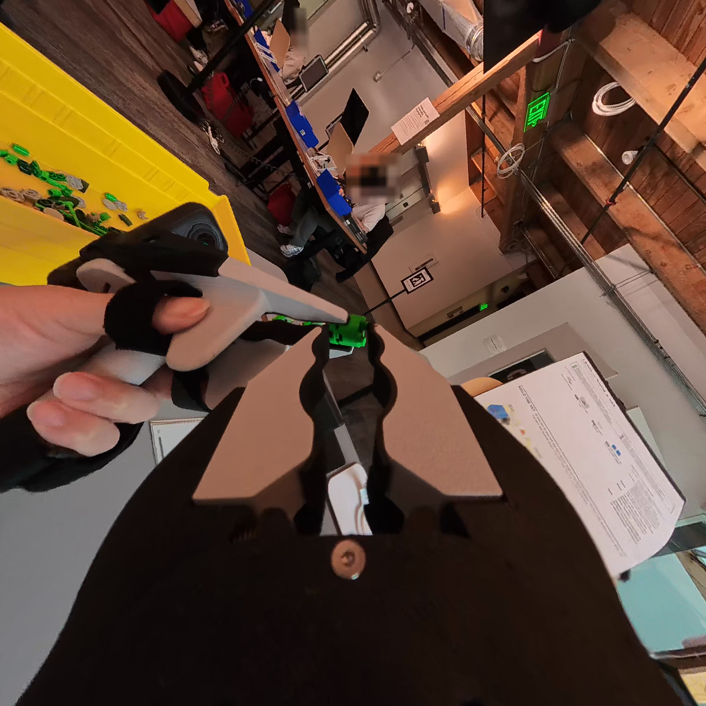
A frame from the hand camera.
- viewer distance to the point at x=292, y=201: 3.07 meters
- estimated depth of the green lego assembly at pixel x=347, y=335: 0.14 meters
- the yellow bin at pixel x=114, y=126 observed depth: 0.34 meters
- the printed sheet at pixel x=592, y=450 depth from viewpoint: 0.45 meters
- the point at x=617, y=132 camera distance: 3.17 meters
